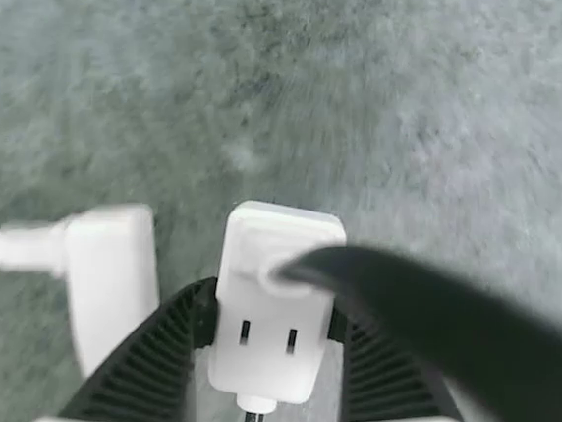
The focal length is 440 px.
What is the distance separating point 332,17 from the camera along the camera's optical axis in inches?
6.29

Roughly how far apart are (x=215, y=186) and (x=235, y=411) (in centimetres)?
8.8

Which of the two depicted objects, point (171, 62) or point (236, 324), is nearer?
point (236, 324)

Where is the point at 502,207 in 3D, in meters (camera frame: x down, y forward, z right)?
(-0.002, 0.176, 0.089)

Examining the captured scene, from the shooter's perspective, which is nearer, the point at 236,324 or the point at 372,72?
the point at 236,324

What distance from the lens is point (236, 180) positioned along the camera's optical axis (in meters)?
0.16

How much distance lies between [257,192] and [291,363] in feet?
0.21

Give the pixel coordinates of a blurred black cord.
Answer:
(441,318)

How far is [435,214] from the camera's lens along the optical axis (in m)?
0.17

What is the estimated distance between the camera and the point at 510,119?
0.17 m

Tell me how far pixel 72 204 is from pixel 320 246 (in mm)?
90

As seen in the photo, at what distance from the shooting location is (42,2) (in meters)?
0.15

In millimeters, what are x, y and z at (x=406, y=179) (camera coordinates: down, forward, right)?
(-12, 169, 48)

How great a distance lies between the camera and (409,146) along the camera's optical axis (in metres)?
0.17

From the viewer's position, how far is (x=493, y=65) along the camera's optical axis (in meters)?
0.17

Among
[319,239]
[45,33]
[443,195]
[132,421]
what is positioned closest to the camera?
[132,421]

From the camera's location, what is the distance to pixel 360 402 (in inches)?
3.33

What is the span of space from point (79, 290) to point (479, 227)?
14.6 cm
